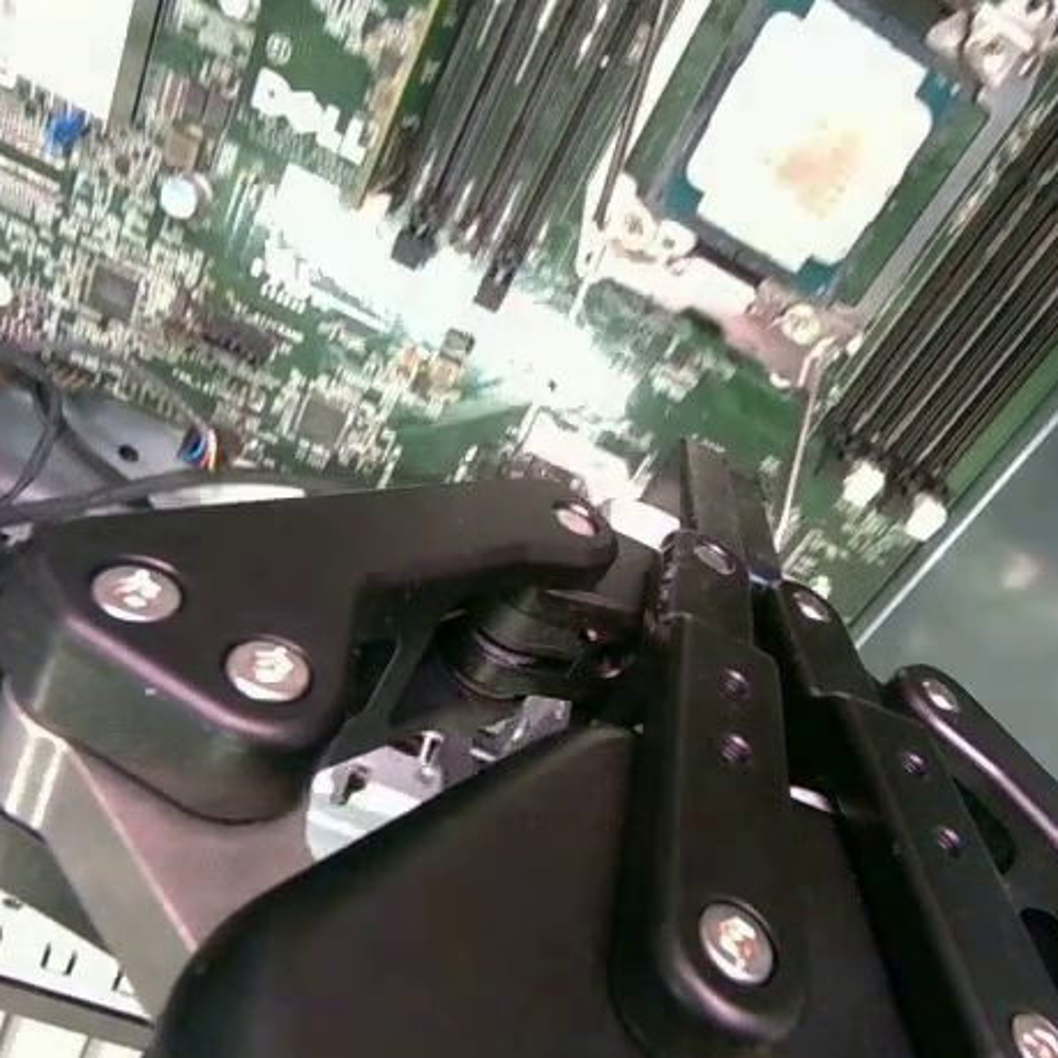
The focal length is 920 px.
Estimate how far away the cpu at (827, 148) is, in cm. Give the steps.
Physical size ≈ 4.3 cm
Edge pixels: (728, 88), (893, 189)
Size in the image = √((893 - 728)² + (189 - 88)²) = 193 px
Distance = focal length · physical size / size in the image = 920 · 4.3 / 193 = 20.5 cm
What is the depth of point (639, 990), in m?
0.062
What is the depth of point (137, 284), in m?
0.228
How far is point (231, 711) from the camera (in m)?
0.067
